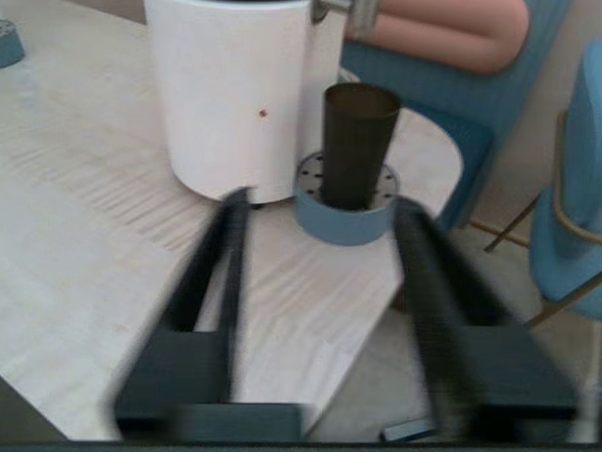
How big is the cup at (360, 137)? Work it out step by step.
Physical span ≈ 13.6 cm
Edge pixels: (358, 209), (363, 83)
Span in pixels = √((363 − 358)² + (209 − 83)²) = 126 px
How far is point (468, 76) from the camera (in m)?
1.311
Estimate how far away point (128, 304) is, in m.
0.445
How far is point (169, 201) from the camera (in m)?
0.568
